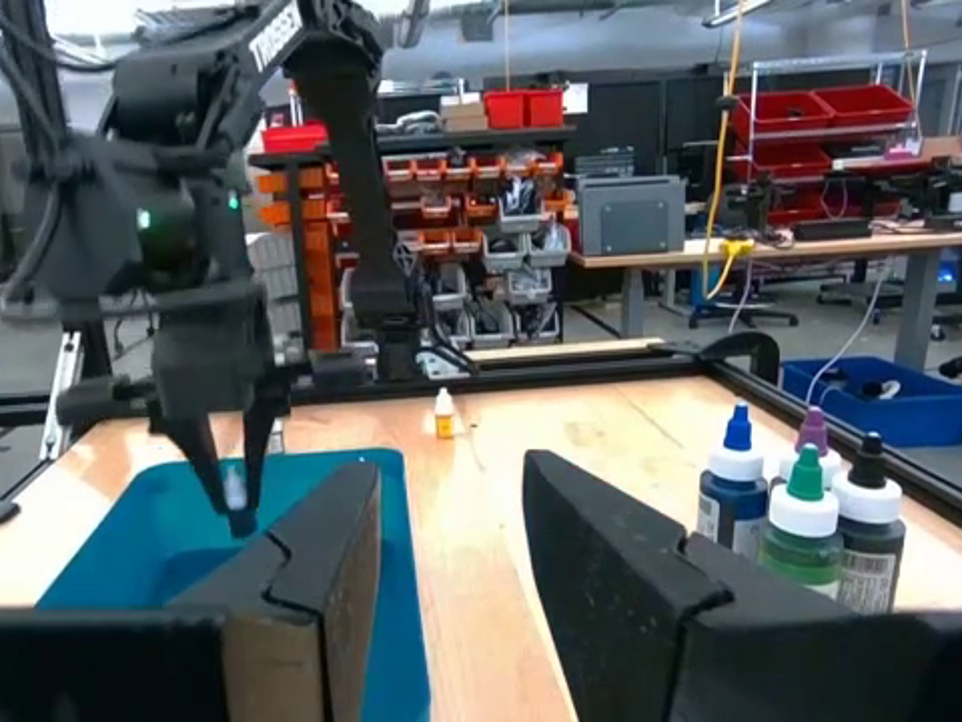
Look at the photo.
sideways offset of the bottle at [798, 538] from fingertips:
Right: 17.6 cm.
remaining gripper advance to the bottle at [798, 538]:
15.0 cm.
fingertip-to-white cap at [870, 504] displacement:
Right: 21.7 cm, down: 11.3 cm, forward: 16.4 cm.
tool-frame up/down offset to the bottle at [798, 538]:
Down: 12.2 cm.
